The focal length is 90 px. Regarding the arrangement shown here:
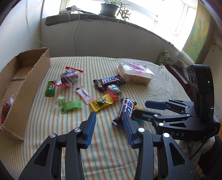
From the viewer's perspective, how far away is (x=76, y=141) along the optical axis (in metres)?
0.064

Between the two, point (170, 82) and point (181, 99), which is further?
point (170, 82)

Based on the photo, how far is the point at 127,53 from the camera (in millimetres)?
703

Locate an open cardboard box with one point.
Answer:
(28, 77)

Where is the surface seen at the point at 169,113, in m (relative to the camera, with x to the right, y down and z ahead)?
(0.179, 0.064, 0.202)

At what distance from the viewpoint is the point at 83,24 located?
16.86 inches

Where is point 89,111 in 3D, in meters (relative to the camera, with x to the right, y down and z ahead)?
(-0.040, 0.038, 0.165)

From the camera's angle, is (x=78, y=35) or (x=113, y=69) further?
(x=78, y=35)

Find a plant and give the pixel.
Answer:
(109, 8)

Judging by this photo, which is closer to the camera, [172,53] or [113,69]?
[113,69]

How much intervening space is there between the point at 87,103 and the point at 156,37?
878mm

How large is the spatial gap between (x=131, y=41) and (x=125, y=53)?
0.407 ft

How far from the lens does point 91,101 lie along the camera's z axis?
0.181 m

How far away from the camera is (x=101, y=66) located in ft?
0.919

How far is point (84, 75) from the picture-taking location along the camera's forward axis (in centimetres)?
23.2

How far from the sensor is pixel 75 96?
0.180 m

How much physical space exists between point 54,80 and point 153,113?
230 mm

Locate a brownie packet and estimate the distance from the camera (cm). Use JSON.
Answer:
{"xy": [69, 77], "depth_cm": 17.5}

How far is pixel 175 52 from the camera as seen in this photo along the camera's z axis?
2.540 feet

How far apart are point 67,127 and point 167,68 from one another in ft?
3.350

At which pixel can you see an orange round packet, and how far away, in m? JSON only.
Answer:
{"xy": [114, 91], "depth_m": 0.194}

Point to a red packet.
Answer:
[6,108]
